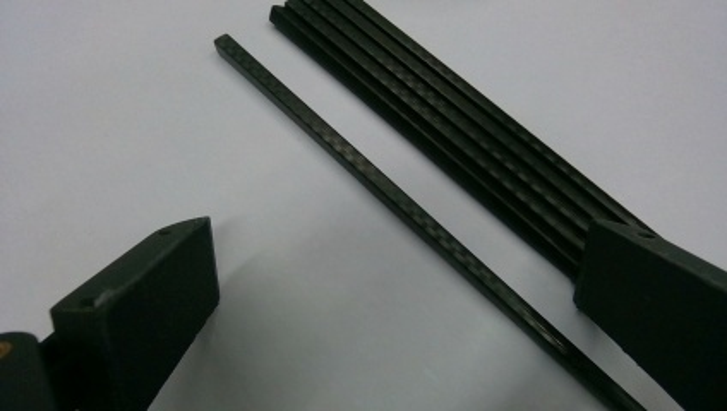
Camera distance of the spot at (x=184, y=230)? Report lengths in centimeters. Roughly 7.6 cm.
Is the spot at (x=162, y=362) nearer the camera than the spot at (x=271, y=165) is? yes
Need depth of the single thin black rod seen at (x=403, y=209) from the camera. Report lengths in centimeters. Maybe 10.8 cm.
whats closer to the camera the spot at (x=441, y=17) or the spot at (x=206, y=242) The spot at (x=206, y=242) is nearer the lens.
